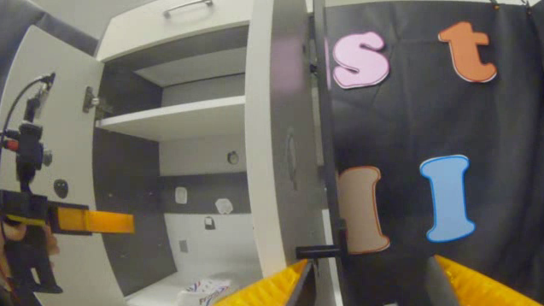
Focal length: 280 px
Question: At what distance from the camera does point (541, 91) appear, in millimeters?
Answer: Approx. 586 millimeters.

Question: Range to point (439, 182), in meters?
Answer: Approx. 0.716 meters.

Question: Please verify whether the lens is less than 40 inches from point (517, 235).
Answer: Yes.

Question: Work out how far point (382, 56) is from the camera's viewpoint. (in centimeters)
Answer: Approx. 84.4 centimeters.

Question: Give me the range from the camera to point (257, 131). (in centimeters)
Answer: Approx. 15.0 centimeters.

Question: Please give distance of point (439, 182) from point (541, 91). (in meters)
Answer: Approx. 0.561 meters.

